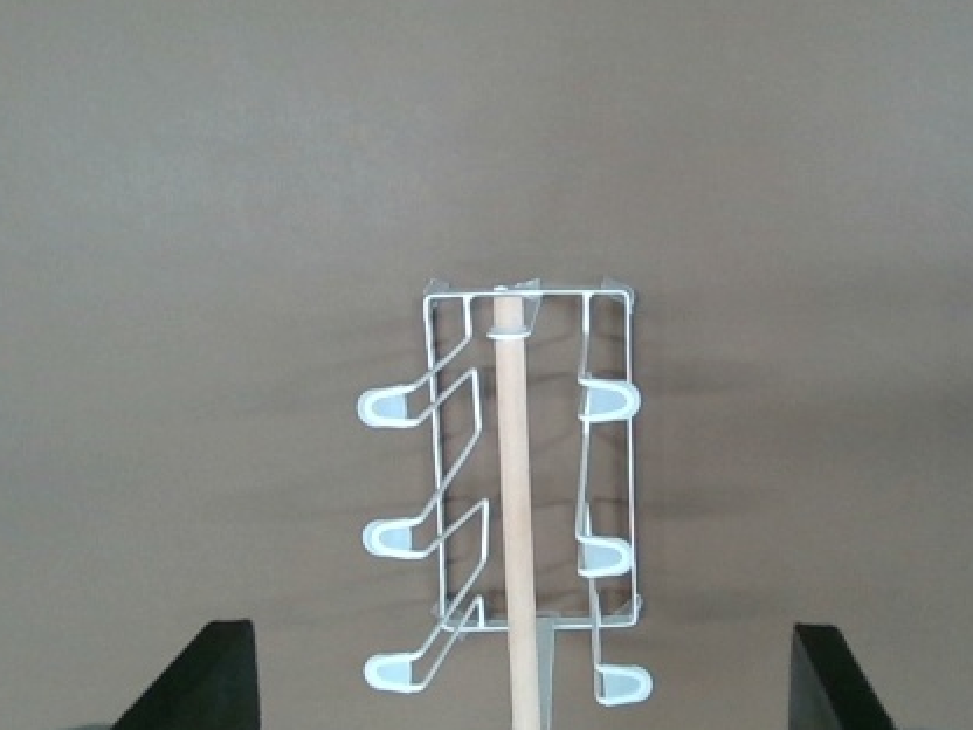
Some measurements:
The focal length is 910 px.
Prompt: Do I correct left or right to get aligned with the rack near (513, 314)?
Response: left

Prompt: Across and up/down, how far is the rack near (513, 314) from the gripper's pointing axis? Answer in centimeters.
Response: 2 left, 5 up

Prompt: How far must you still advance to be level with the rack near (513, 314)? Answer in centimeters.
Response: 26

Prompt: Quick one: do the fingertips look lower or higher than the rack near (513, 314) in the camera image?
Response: lower

